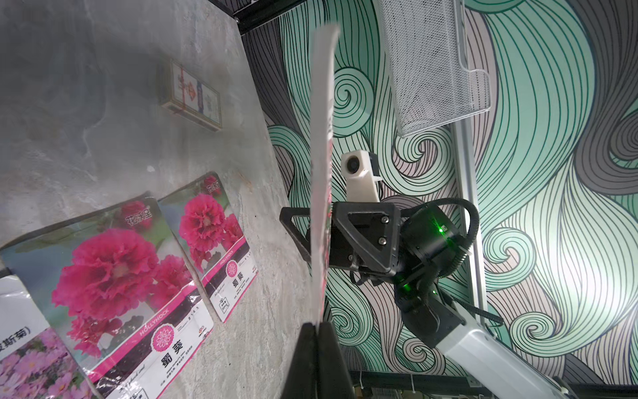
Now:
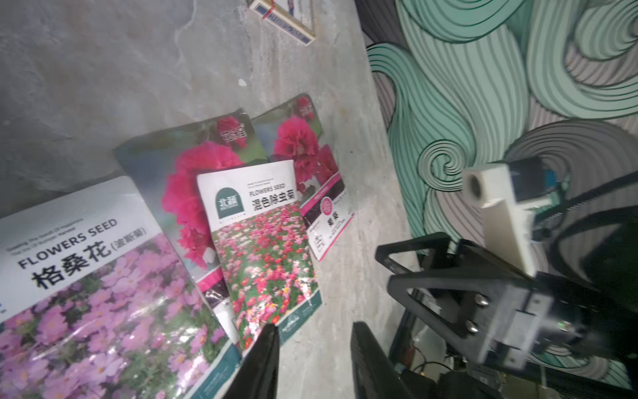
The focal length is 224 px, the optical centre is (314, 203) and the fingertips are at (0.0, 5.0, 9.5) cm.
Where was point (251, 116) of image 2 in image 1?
[158, 198]
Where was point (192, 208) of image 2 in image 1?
[89, 295]
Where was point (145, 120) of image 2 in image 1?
[41, 215]
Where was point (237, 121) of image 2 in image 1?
[143, 204]
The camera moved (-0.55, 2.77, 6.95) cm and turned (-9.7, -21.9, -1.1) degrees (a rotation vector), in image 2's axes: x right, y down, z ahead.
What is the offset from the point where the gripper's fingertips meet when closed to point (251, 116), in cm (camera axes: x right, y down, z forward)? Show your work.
In image 1: (158, 198)
Lens distortion: small, but non-square pixels can throw off triangulation
Depth by eye ~ 22.9 cm
Right of the camera ~ -6.5 cm
Down from the camera ~ -8.3 cm
From the fingertips = (right, down, depth) - fingertips = (-6.5, -8.3, 22.9) - (0.0, 5.0, 9.5) = (-6.5, -13.3, 13.4) cm
Is that point where the fingertips would close? no
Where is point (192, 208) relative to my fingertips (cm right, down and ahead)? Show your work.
In image 1: (89, 295)
Lens distortion: small
Without the rotation = (89, 295) rotated by (9.7, 21.9, 1.1) degrees = (222, 235)
Shift in x = 222 - 192 = 30 px
Pixels from centre = 222 - 314 = -92 px
Depth = (focal length * move right - pixels from centre * move ahead) / shift = (224 * (-0.55) - (-92) * 6.95) / 30 = (-123.2 - (-639.4)) / 30 = 516.2 / 30 = 17.2 cm
Right of the camera = (x - centre x) * depth / focal length = (192 - 314) * 17.2 / 224 = -9.4 cm
Down from the camera = (y - centre y) * depth / focal length = (208 - 203) * 17.2 / 224 = 0.4 cm
From the fingertips = (right, down, depth) - fingertips = (-9.4, 0.4, 17.2) - (0.0, 5.0, 9.5) = (-9.4, -4.6, 7.7) cm
Is that point where the fingertips would close? no
